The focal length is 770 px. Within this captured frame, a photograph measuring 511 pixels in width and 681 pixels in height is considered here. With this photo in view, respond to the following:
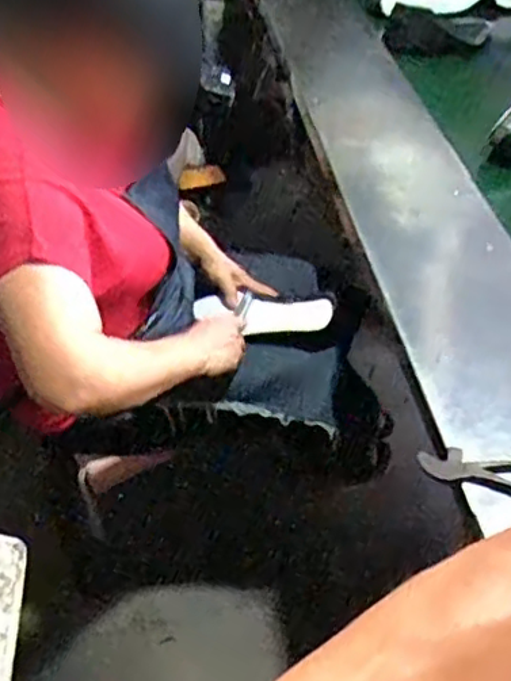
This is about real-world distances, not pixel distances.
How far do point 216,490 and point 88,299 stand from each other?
50.7 centimetres

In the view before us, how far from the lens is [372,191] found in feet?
5.038

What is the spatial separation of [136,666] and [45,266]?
90.2cm

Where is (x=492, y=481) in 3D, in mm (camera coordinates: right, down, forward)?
(260, 155, 835)

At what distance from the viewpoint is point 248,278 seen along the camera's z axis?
4.157ft

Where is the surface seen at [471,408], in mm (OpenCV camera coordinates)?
(262, 83, 931)

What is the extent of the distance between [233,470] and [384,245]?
0.663m

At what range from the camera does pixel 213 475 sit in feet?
4.282

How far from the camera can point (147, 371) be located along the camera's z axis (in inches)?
38.22

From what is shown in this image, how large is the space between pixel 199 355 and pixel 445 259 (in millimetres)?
799

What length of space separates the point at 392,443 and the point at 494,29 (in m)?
1.208

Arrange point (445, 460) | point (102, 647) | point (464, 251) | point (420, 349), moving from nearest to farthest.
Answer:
1. point (445, 460)
2. point (420, 349)
3. point (102, 647)
4. point (464, 251)

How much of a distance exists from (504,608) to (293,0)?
1.818 meters

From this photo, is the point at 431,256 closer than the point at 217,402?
No

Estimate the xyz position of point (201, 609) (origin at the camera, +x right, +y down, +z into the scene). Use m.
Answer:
(-0.104, 0.517, 1.439)

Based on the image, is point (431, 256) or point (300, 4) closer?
point (431, 256)

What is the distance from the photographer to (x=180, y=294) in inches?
49.15

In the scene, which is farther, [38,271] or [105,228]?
[105,228]

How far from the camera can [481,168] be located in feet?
4.523

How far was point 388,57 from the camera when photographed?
71.66 inches

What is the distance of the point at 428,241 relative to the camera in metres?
1.643

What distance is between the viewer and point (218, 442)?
126.2 cm

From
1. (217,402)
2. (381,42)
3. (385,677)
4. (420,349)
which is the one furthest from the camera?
(381,42)
